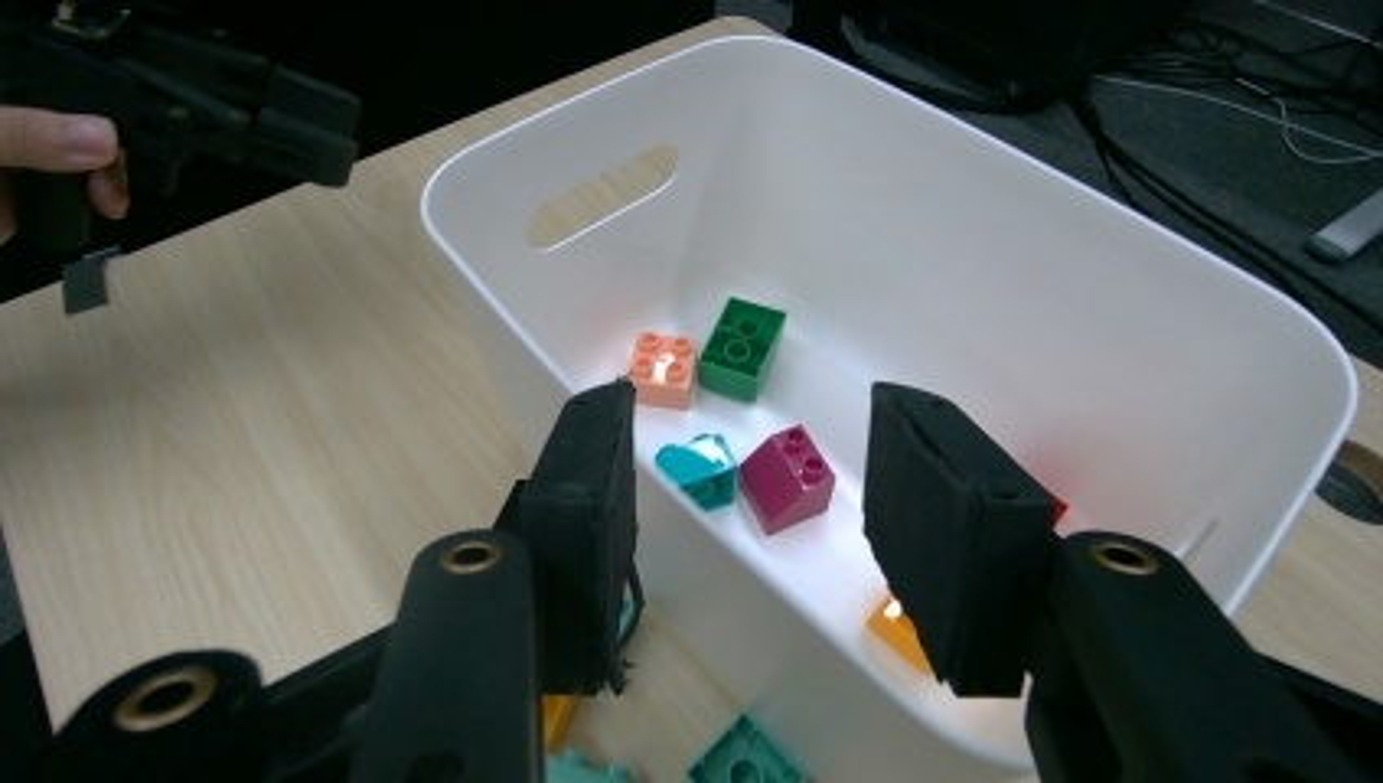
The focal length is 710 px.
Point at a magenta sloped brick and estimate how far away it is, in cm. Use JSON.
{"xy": [787, 477], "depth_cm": 30.2}
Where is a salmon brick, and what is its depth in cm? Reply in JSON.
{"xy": [663, 370], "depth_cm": 35.0}
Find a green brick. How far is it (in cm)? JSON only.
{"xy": [745, 347], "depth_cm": 35.2}
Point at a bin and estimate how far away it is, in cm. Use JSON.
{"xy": [1143, 327], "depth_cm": 25.0}
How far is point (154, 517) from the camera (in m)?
0.329
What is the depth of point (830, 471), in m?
0.307
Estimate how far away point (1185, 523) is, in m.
0.252
